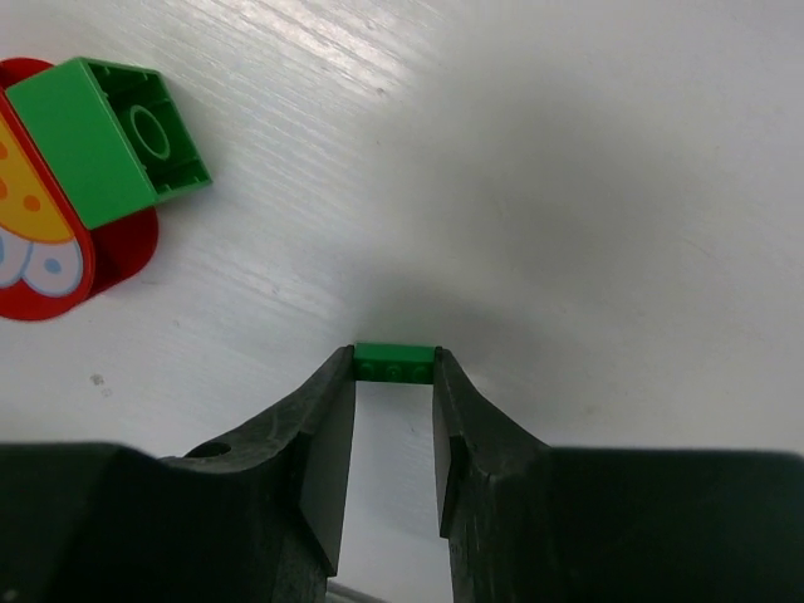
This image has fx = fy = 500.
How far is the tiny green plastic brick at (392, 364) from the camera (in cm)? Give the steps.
Real span ≈ 1.1 cm
Edge pixels: (392, 383), (394, 345)
Span in pixels = √((394 - 392)² + (383 - 345)²) = 38 px
Depth = focal length · real span / span in pixels = 500 · 1.1 / 38 = 14.5 cm
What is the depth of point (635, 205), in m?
0.137
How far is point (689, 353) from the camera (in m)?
0.153
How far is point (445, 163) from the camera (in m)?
0.134
